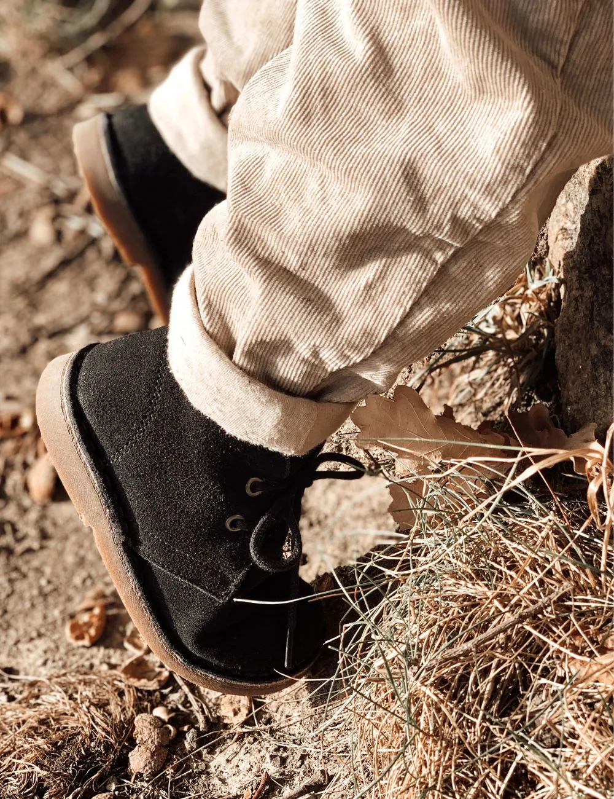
What is the depth value of the black suede boot at pixel 186,516?
[A] 44 centimeters
[B] 84 centimeters
[A] 44 centimeters
What is the depth value of the brown rubber sole at pixel 105,526?
[A] 25 centimeters
[B] 44 centimeters
[C] 79 centimeters
[B] 44 centimeters
What is the depth value of the rock at pixel 584,295?
[A] 45 centimeters
[B] 26 centimeters
[A] 45 centimeters
What is the depth value of the rolled pant cuff at pixel 240,388?
[A] 60 centimeters
[B] 41 centimeters
[B] 41 centimeters
What is the depth value of pixel 266,599?
[A] 45 centimeters
[B] 96 centimeters
[A] 45 centimeters
What is the depth value of pixel 598,237?
[A] 205 centimeters
[B] 45 centimeters
[C] 96 centimeters
[D] 21 centimeters
[B] 45 centimeters
the camera and pixel 560,587 more than 20 centimeters apart?
[A] Yes
[B] No
[A] Yes
Depth estimate for pixel 539,92, please.
[A] 19 centimeters
[B] 37 centimeters
[B] 37 centimeters
